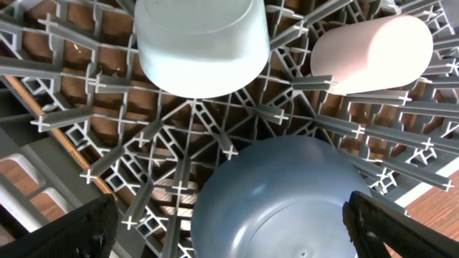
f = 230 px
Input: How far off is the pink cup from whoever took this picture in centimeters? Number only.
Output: 18.6
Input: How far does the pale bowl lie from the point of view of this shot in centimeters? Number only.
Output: 16.0
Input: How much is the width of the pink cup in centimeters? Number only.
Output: 6.1
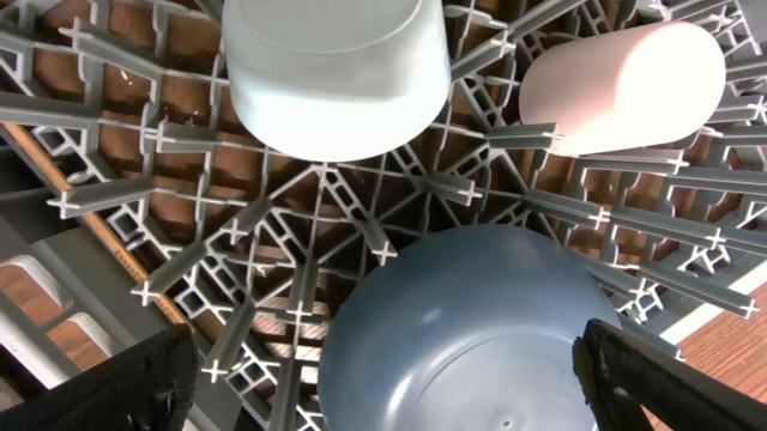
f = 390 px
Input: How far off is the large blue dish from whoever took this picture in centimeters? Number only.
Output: 19.3
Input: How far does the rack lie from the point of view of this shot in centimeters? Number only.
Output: 27.0
